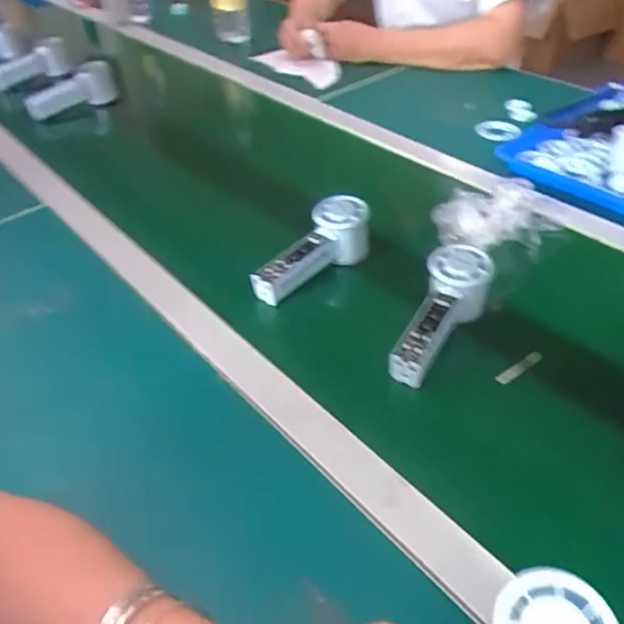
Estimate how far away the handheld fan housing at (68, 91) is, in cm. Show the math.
Edge pixels: (24, 101), (114, 78)
Real span ~ 16.1 cm
Apparent span = sqrt((114 - 24)**2 + (101 - 78)**2) = 93 px
Focal length ~ 590 px
Depth = focal length * real span / apparent span = 590 * 16.1 / 93 = 102.1 cm
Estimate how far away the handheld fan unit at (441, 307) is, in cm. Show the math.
Edge pixels: (470, 245), (414, 388)
Real span ~ 14.6 cm
Apparent span = sqrt((470 - 414)**2 + (388 - 245)**2) = 154 px
Depth = focal length * real span / apparent span = 590 * 14.6 / 154 = 55.9 cm
